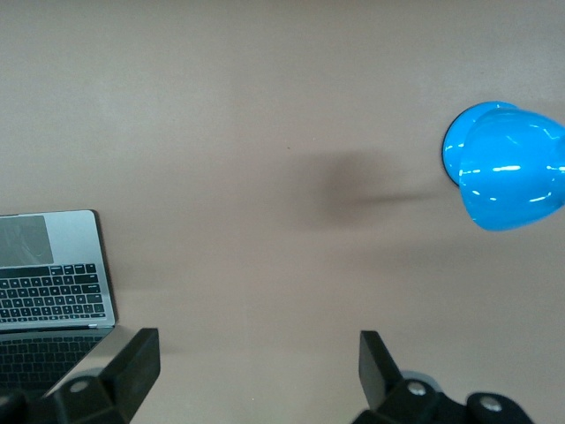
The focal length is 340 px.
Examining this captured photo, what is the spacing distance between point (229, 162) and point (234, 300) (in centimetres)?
23.9

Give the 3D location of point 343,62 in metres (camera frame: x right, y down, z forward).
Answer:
(0.090, -0.229, 0.515)

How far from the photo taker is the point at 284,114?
0.532m

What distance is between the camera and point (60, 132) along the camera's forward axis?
54.3cm

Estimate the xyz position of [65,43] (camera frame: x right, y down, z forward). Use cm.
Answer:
(-33.4, -25.9, 51.6)

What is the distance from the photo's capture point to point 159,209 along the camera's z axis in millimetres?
566

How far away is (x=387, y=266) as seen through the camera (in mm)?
580

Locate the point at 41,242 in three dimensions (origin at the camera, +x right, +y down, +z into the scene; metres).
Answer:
(-0.412, 0.049, 0.573)

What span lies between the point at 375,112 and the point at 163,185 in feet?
1.173

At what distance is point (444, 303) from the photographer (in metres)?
0.593

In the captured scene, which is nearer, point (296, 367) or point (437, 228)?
point (437, 228)

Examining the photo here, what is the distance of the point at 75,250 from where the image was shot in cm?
57.4

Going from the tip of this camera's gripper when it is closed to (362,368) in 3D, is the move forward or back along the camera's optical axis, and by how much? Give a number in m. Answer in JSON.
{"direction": "back", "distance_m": 0.022}

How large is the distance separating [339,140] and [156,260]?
0.366m

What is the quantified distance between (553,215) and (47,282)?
2.834 feet

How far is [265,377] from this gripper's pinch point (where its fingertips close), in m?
0.524

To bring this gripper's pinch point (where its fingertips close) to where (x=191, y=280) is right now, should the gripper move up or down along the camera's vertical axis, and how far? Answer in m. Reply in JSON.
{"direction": "down", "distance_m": 0.056}

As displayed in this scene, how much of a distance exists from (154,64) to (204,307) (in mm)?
406

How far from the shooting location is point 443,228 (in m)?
0.566

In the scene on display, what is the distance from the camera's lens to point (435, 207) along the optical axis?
1.832 feet

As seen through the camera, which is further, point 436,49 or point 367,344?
point 436,49

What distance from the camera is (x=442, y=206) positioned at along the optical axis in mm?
558

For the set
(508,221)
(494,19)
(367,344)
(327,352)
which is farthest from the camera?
(327,352)

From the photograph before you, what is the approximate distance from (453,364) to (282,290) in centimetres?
34.2

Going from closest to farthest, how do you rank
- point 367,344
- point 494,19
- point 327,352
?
point 367,344
point 494,19
point 327,352

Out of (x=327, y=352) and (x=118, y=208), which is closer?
(x=118, y=208)

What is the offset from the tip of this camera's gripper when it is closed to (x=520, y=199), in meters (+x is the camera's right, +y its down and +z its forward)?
(0.220, -0.072, 0.137)
